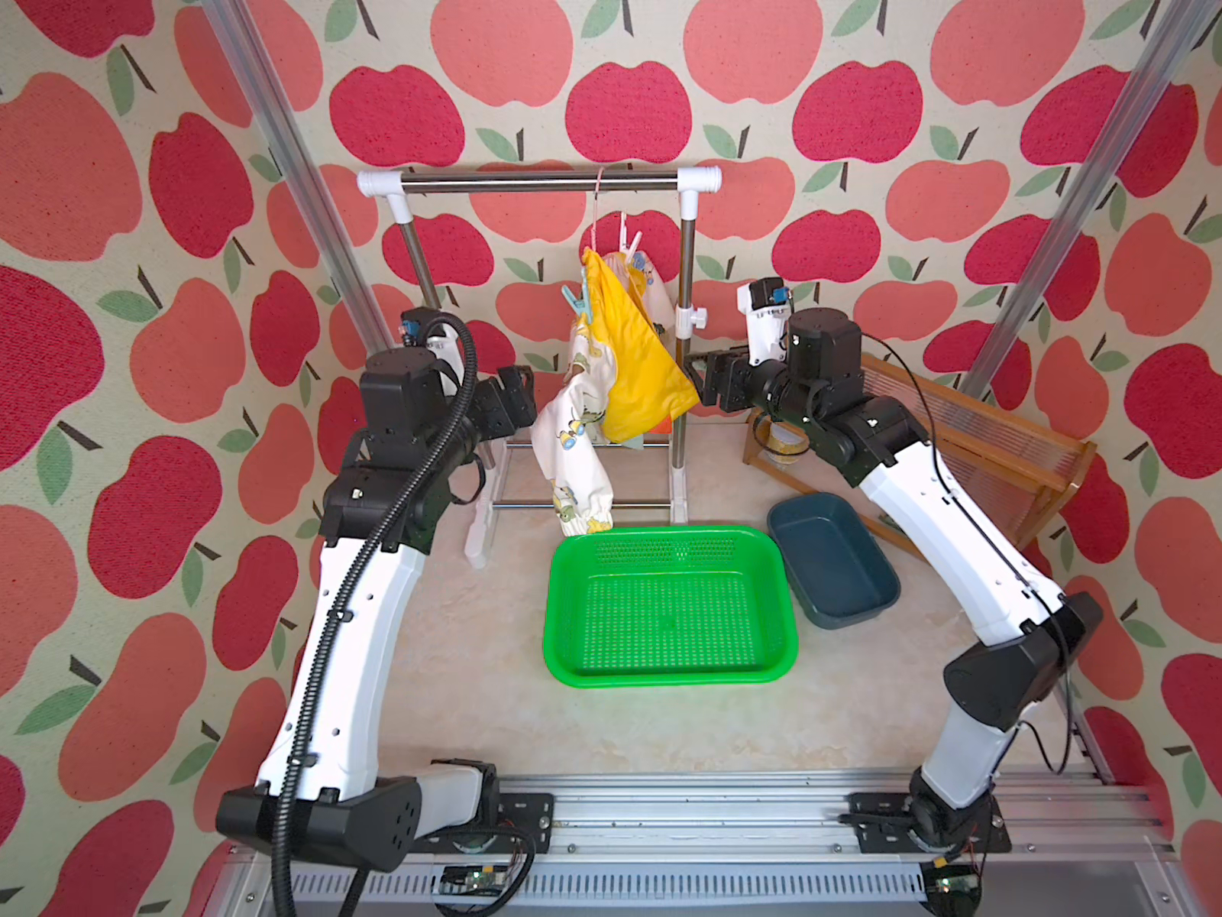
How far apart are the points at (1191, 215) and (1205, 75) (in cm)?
16.8
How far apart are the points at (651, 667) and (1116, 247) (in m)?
0.95
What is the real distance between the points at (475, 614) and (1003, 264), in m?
1.10
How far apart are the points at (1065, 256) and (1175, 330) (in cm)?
27.9
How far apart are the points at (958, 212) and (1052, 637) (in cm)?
77.4
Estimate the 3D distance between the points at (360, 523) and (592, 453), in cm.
31.7
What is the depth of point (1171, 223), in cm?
73.6
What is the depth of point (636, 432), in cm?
89.1
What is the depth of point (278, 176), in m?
0.82
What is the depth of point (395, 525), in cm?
42.8
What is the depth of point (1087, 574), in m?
0.88
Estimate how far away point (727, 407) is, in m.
0.65
